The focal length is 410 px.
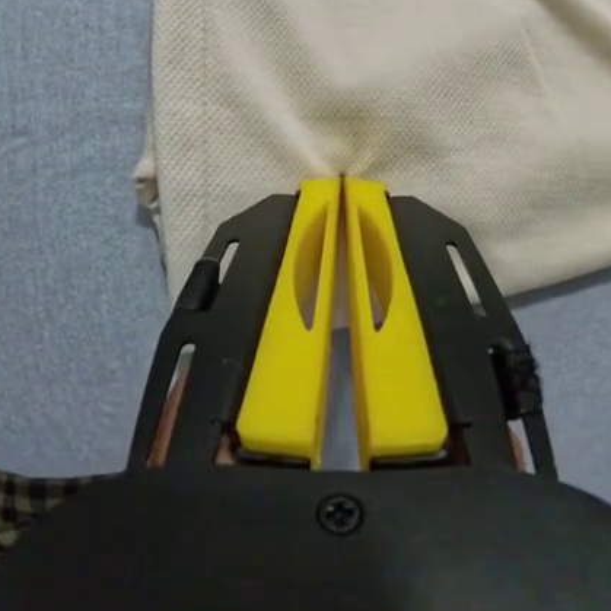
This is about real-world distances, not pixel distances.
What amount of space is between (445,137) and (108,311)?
0.585 ft

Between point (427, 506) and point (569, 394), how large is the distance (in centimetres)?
23.1

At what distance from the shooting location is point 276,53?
154 mm

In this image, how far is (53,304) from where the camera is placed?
0.186 m

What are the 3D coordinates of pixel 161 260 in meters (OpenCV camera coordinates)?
(-0.067, -0.019, 0.184)

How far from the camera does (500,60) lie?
16.2 cm

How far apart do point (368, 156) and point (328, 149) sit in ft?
0.058

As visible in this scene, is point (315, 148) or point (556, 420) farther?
point (556, 420)

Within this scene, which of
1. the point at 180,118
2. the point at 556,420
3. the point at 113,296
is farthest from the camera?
the point at 556,420

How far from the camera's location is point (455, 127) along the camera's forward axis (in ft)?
0.546

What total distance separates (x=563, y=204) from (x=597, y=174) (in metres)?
0.030

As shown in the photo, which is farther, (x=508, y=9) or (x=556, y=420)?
(x=556, y=420)

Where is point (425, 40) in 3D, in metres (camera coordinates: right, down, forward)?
(0.056, -0.122, 0.159)

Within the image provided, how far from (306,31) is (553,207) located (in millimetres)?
150

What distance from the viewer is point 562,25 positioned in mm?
161

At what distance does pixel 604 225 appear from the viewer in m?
0.187

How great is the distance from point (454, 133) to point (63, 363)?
0.221 metres

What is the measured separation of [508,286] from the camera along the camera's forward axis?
0.620ft

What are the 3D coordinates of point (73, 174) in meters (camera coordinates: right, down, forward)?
(-0.113, -0.056, 0.173)

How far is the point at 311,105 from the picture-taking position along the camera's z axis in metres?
0.161

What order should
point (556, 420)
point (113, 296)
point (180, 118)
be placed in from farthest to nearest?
point (556, 420) → point (113, 296) → point (180, 118)

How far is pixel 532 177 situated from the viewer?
0.175m
